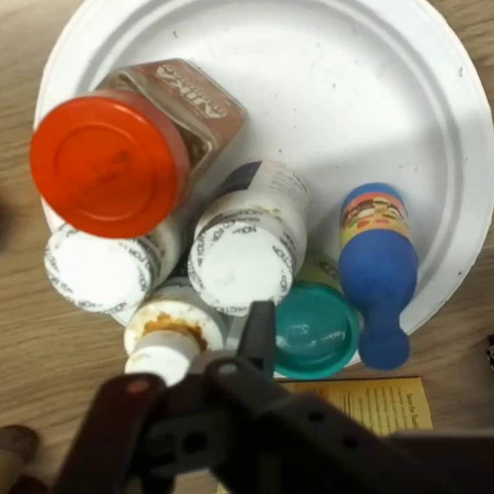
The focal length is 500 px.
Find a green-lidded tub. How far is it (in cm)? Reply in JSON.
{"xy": [314, 331], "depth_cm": 23.0}
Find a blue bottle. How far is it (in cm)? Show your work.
Pixel: (379, 274)
Endpoints: (339, 276), (417, 276)
Apparent size = 417 − 339 = 78 px
Physical size ≈ 3.0 cm
Distance from the camera = focal length × physical size / apparent size = 500 × 3.0 / 78 = 19.2 cm
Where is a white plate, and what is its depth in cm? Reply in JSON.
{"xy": [355, 96], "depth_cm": 23.8}
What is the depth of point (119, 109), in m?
0.140
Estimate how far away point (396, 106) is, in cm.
24.0
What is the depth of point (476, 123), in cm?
22.2
